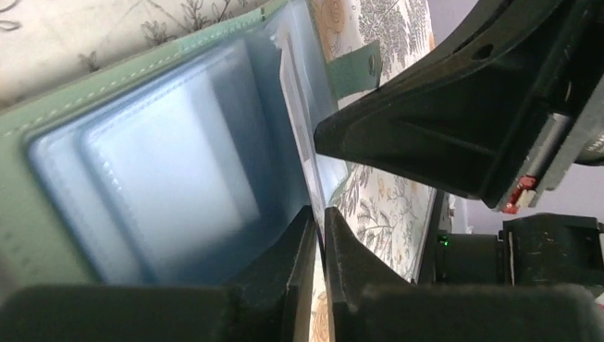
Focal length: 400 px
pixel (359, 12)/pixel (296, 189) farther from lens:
Pixel (359, 12).
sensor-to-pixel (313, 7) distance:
20.3 cm.
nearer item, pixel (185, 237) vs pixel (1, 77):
Pixel (1, 77).
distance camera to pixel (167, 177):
11.0 cm.
